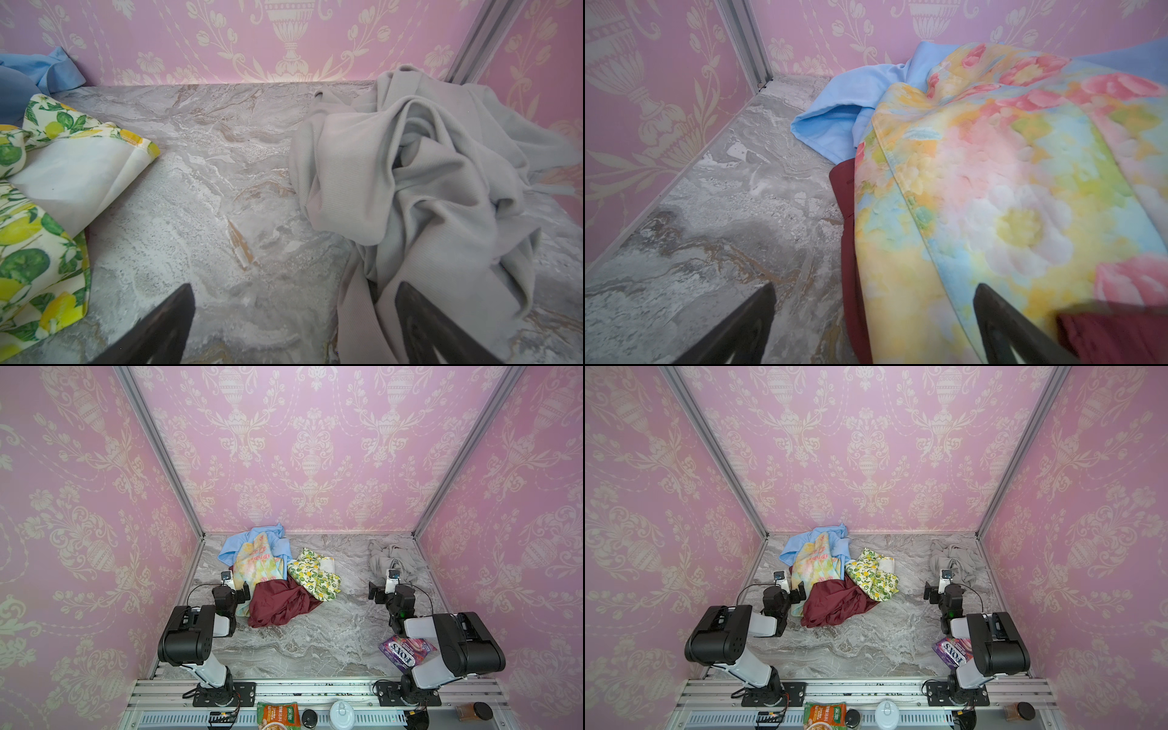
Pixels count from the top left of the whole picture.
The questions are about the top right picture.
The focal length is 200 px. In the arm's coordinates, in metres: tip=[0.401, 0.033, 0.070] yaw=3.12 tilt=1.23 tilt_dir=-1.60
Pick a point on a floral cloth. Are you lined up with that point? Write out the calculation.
Floral cloth: pixel (995, 189)
Where the gripper would land if it went straight down: (872, 304)
Offset right in the image ≈ 0.070 m
Offset up in the image ≈ 0.050 m
Image right, in the arm's axes = (cos(yaw), sin(yaw)) = (cos(3.12), sin(3.12)) = (-1.000, 0.022)
Image up, in the arm's axes = (-sin(yaw), cos(yaw)) = (-0.022, -1.000)
Move = offset right · image right + offset up · image up = 0.070 · (-1.000, 0.022) + 0.050 · (-0.022, -1.000) = (-0.071, -0.048) m
Goal = tip + move = (0.401, 0.033) + (-0.071, -0.048) = (0.330, -0.015) m
Distance to move = √((-0.071)² + (-0.048)²) = 0.086 m
Lined up (within 0.02 m)? 0.086 ≥ 0.02, so no
